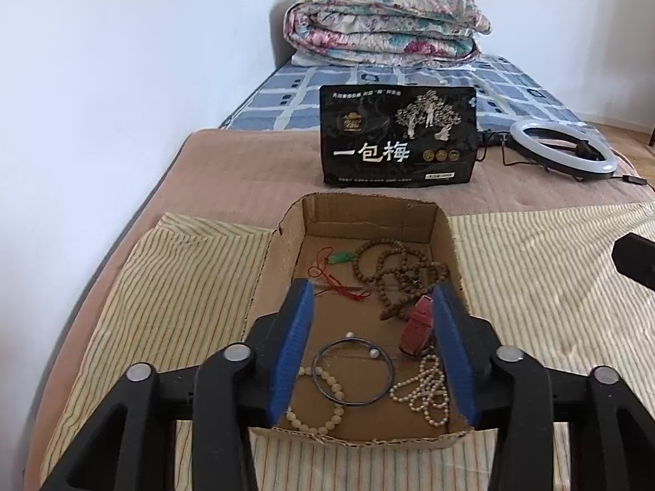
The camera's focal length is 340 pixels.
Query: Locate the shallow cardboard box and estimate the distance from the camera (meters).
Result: (426, 219), 0.386 metres
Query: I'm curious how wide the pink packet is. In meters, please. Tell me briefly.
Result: No pink packet in view, so I can't say.
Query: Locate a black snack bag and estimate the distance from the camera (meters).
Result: (396, 137), 0.492 metres
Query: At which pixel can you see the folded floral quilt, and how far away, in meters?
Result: (385, 22), 1.075 metres
